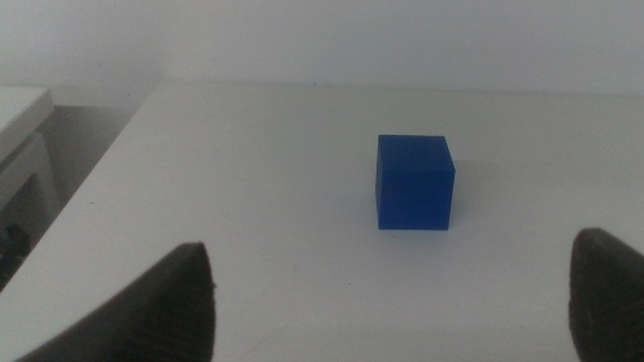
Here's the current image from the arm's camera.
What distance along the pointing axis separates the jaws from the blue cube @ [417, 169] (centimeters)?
25.2
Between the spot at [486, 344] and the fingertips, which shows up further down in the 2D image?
the spot at [486, 344]
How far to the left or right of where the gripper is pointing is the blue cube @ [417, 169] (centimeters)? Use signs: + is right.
2.3
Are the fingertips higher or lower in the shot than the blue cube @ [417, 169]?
lower
